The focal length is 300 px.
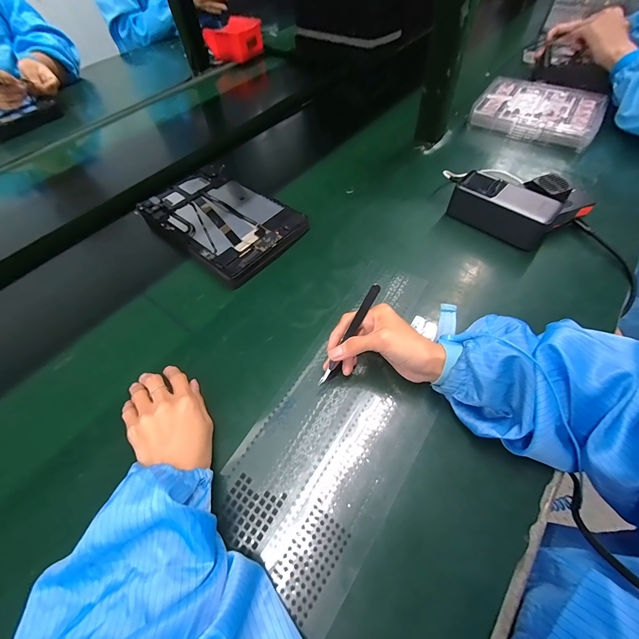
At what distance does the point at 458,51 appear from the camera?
17.78 inches

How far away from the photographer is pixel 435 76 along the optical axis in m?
0.487

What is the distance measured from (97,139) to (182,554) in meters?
1.257

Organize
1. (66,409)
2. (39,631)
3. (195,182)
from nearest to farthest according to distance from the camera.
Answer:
(39,631) < (66,409) < (195,182)

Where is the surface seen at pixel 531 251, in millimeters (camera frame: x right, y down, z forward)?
(286, -91, 408)

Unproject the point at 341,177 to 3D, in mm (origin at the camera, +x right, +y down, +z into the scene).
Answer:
(40, -258, 556)

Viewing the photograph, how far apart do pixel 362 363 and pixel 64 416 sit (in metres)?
0.316

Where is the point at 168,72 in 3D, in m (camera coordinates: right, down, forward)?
(-0.492, -0.805, 1.007)

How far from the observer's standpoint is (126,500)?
20.9cm

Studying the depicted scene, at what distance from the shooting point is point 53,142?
0.732 meters

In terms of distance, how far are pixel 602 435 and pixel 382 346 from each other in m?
0.184

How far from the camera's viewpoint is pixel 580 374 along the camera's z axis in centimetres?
24.6

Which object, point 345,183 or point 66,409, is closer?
point 66,409

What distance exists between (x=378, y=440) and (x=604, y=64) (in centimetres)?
82.1

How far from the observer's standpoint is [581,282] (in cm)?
38.2

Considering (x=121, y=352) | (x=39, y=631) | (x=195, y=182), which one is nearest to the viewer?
(x=39, y=631)

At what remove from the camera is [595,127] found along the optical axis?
20.29 inches

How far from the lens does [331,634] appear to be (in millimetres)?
219

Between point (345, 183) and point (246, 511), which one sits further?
point (345, 183)

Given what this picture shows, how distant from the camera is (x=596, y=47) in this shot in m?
0.576

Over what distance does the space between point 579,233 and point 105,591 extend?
0.633m

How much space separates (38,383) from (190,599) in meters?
0.304
